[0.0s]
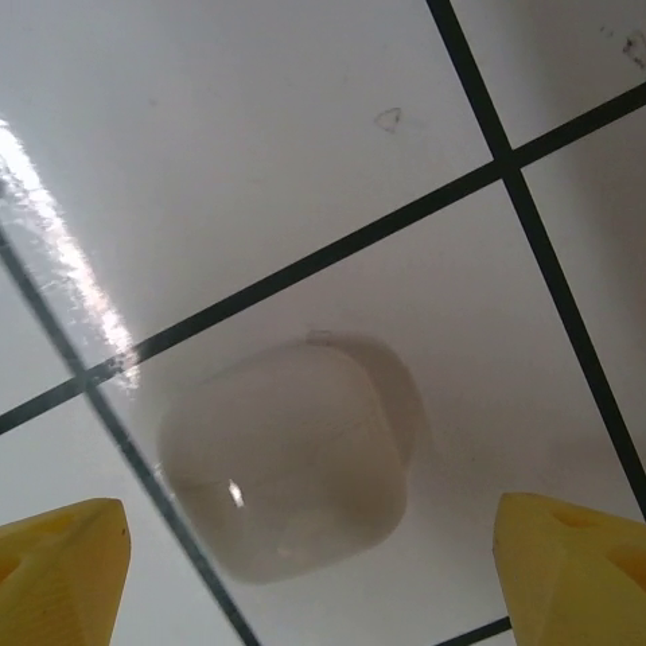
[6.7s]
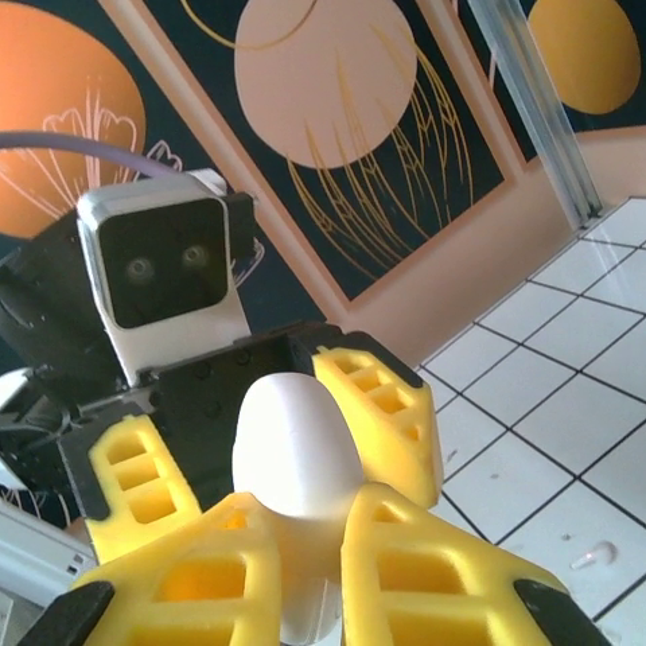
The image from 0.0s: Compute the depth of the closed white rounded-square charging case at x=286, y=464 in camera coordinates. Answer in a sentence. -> Its depth is about 0.102 m.
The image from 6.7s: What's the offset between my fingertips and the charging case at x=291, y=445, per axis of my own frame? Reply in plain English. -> 0.003 m to the left, 0.015 m up and 0.004 m forward in the gripper frame.
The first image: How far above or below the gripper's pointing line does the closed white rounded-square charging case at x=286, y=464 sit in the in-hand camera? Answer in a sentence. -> Shift 0.003 m up to line up.
